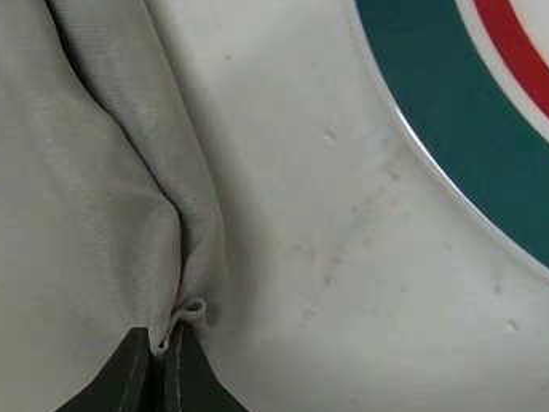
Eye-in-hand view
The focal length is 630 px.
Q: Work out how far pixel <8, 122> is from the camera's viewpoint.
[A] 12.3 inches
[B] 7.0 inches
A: B
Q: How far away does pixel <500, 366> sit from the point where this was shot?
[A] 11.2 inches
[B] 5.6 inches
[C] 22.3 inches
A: B
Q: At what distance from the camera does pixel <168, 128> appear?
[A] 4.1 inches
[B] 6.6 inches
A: B
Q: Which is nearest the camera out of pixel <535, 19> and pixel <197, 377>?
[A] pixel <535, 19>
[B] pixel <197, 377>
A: B
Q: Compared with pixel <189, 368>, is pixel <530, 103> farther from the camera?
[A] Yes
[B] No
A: A
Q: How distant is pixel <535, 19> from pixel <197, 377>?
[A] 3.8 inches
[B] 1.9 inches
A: A
